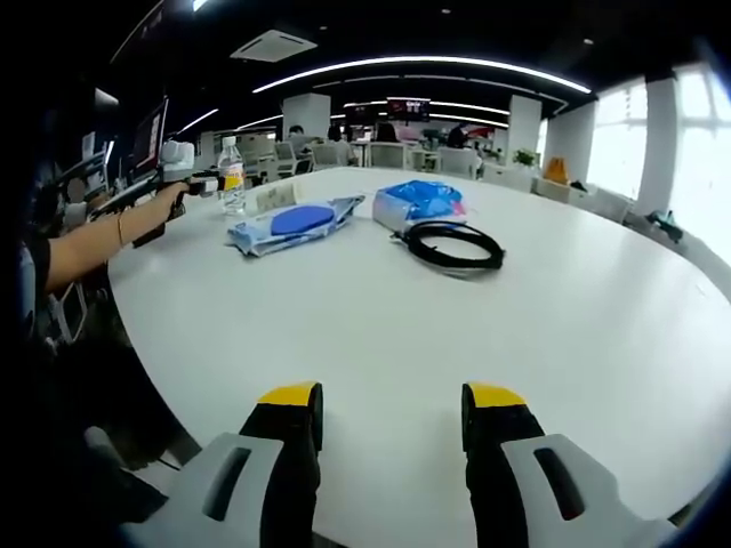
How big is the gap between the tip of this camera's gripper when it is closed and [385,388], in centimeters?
2.2

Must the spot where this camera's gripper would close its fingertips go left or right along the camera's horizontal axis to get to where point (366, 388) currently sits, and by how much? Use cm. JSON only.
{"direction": "left", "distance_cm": 2.4}

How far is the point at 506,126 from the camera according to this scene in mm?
4712

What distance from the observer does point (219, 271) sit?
0.823 ft

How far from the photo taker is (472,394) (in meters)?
0.10

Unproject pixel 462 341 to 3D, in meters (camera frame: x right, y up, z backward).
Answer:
(0.059, -0.049, -0.177)

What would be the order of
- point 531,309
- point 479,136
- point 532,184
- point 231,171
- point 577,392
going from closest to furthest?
point 577,392 → point 531,309 → point 231,171 → point 532,184 → point 479,136

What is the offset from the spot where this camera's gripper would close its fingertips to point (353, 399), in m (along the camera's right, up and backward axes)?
(-0.031, -0.017, -0.005)

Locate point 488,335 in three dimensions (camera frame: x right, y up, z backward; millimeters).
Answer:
(84, -46, -182)

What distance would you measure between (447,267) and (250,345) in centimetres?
21.1

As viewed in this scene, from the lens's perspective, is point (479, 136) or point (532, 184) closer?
point (532, 184)

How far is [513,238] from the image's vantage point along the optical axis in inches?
14.94

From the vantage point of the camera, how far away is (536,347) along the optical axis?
0.549 ft

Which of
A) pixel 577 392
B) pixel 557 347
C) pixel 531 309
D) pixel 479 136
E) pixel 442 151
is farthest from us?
pixel 479 136

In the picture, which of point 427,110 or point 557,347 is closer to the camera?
point 557,347

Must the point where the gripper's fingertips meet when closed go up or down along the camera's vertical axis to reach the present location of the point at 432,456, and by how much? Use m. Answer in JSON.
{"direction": "down", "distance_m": 0.039}

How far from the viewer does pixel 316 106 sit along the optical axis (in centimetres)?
498.0

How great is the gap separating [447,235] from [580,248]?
31.3cm

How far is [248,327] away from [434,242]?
26.2cm

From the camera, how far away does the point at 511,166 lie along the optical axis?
313.7 cm

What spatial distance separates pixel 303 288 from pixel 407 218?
18.3 cm

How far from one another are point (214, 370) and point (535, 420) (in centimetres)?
19.5

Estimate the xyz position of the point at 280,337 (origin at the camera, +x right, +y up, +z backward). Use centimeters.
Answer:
(-8.2, -4.5, -17.1)

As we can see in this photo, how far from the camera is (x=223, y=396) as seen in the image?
119mm

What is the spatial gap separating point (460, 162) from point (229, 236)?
2.77 meters

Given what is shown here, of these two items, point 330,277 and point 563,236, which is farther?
point 563,236

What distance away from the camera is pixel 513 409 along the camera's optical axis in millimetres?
78
